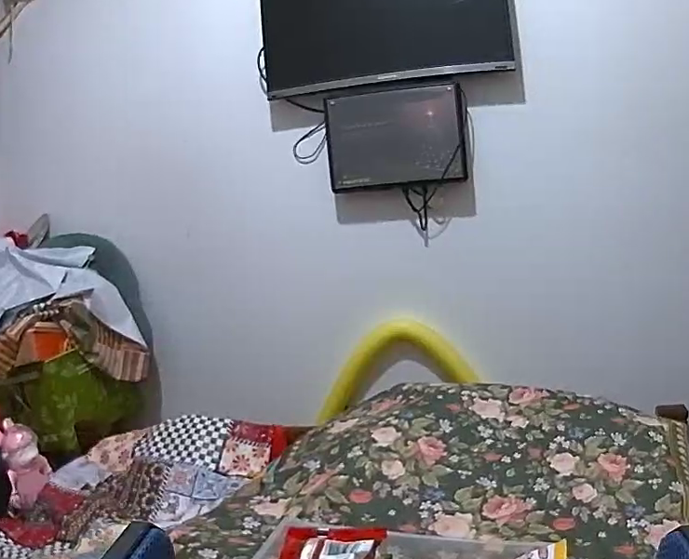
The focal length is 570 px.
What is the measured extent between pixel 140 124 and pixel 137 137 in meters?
0.046

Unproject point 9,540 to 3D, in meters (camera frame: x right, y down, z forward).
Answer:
(-0.686, 0.478, 0.919)

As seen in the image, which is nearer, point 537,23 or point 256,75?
point 537,23

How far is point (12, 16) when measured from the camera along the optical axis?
6.392 ft

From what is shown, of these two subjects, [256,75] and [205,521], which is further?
[256,75]

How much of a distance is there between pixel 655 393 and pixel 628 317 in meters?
0.273

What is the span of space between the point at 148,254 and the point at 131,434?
0.774m

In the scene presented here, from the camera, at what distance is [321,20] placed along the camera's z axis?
1581 millimetres

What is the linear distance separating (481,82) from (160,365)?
1418 millimetres

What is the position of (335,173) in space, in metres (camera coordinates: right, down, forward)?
(-0.029, -0.306, 1.645)

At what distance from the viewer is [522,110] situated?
1550 millimetres

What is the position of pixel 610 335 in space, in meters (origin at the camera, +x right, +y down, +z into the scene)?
(0.794, 0.151, 1.595)

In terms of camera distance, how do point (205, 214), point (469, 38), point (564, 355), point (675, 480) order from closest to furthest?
point (675, 480)
point (469, 38)
point (564, 355)
point (205, 214)

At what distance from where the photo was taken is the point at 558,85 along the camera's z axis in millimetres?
1509

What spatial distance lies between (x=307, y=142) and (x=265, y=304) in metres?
0.528

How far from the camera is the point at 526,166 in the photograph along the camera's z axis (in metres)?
1.577

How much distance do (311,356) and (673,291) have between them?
1.150 m

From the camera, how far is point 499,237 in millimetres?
1633

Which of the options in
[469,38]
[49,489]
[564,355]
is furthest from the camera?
[564,355]

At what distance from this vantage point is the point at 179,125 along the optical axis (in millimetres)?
1830

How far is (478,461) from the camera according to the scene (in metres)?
0.758

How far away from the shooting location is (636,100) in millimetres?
1457

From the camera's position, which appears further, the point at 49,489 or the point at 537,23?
the point at 537,23
